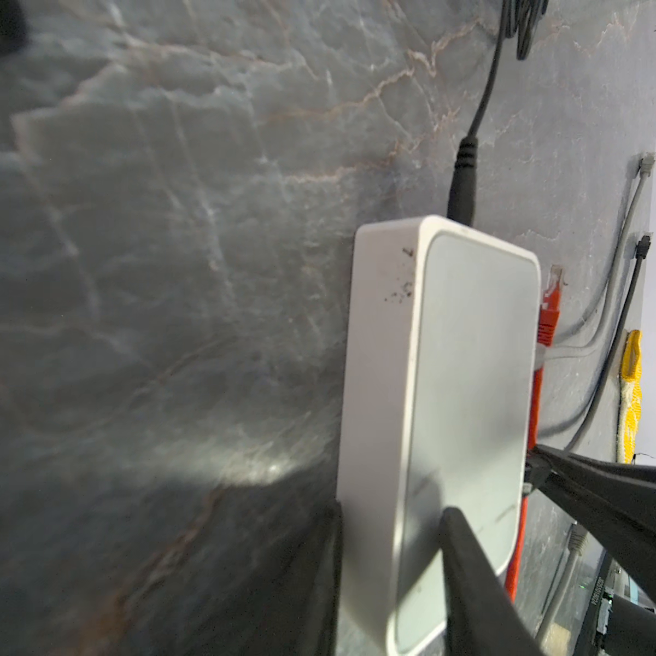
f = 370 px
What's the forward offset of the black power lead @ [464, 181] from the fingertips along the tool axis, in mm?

The black power lead @ [464, 181] is 52 millimeters ahead.

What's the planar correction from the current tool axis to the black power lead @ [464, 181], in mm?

The in-plane displacement from the gripper axis to the black power lead @ [464, 181] amounts to 25 millimeters right and 74 millimeters up.

